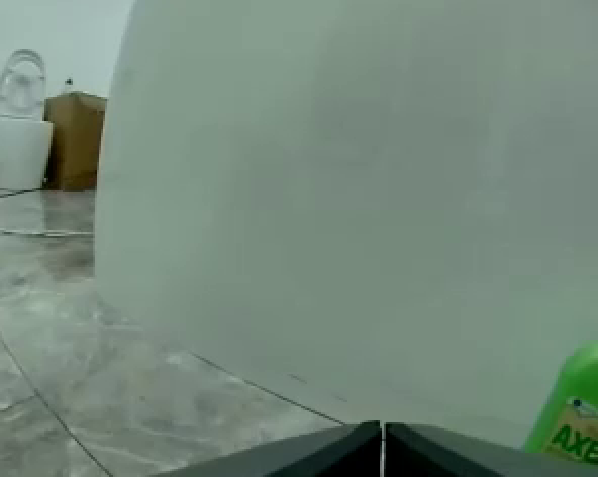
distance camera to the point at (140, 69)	46.4 centimetres
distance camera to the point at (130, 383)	36.0 centimetres
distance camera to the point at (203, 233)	40.4 centimetres
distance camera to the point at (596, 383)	13.2 centimetres
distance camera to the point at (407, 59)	26.2 centimetres
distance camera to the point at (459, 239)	24.9 centimetres
